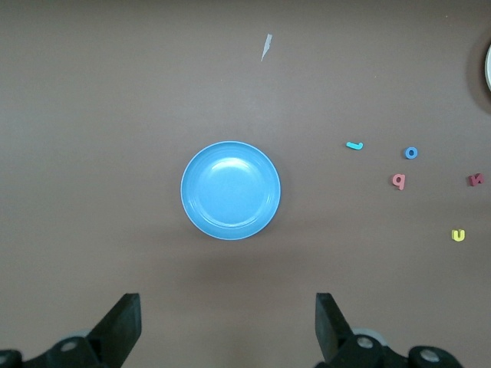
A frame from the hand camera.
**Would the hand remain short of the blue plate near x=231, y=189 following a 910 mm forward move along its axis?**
no

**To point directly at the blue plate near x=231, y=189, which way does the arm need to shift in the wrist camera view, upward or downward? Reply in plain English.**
In this camera frame, the fingers aim at the blue plate near x=231, y=189 once they move up.

